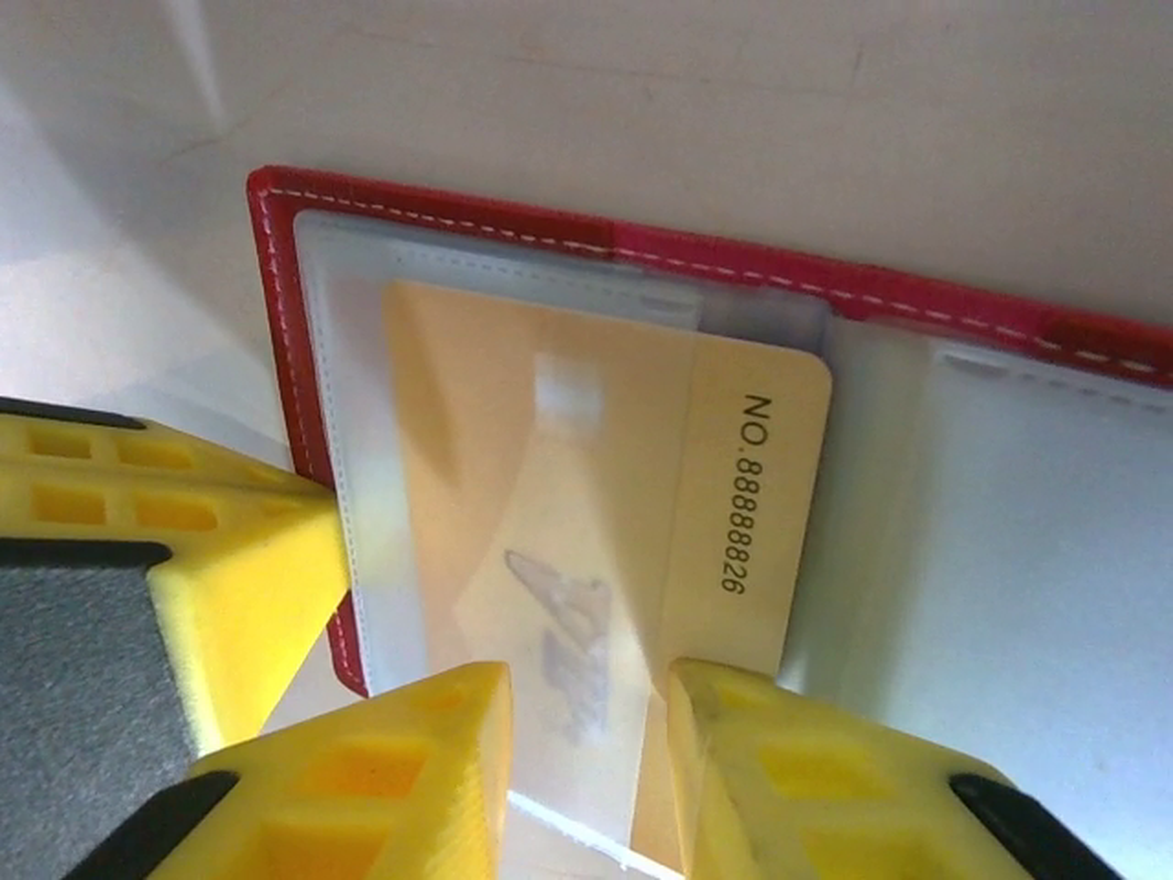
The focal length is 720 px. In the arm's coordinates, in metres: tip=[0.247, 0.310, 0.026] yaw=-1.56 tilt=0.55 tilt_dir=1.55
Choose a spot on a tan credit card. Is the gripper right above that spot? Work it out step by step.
Tan credit card: at (609, 472)
Going straight down, the gripper lands at: (617, 668)
Error right in the image ≈ -0.002 m
Error up in the image ≈ 0.029 m
Image right, in the arm's axes = (cos(yaw), sin(yaw)) = (cos(-1.56), sin(-1.56)) = (0.011, -1.000)
Image up, in the arm's axes = (-sin(yaw), cos(yaw)) = (1.000, 0.011)
Move = error right × image right + error up × image up = -0.002 × (0.011, -1.000) + 0.029 × (1.000, 0.011) = (0.029, 0.002) m
New position = tip + move = (0.247, 0.310) + (0.029, 0.002) = (0.276, 0.312) m
Length of the move = √(0.029² + 0.002²) = 0.029 m
Lined up (within 0.02 m)? 0.029 ≥ 0.02, so no
